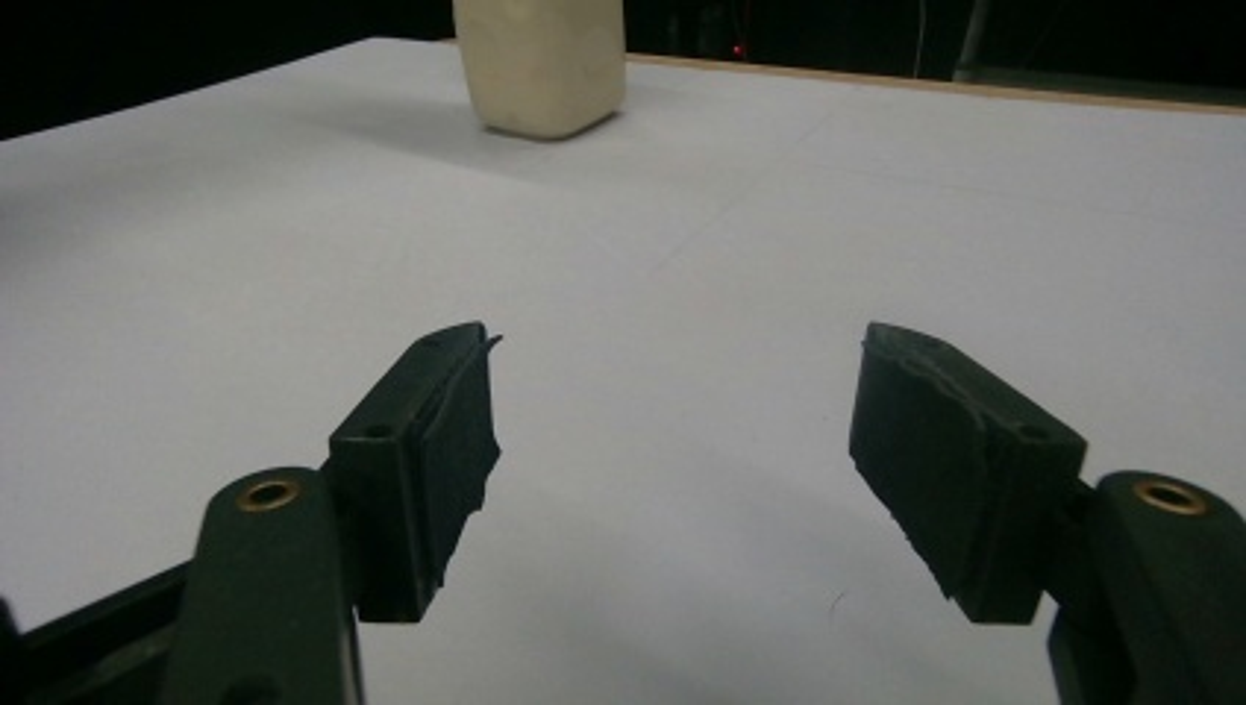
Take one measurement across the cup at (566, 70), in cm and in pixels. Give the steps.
Physical size ≈ 9.5 cm
Endpoints: (465, 70), (624, 70)
Size in pixels = 624 - 465 = 159 px
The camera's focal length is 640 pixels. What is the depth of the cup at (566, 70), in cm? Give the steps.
Depth = focal length · physical size / size in pixels = 640 · 9.5 / 159 = 38.2 cm
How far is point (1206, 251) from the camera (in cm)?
24.1
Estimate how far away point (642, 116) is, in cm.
40.8
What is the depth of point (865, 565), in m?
0.15
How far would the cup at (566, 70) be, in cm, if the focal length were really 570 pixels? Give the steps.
Depth = focal length · physical size / size in pixels = 570 · 9.5 / 159 = 34.1 cm
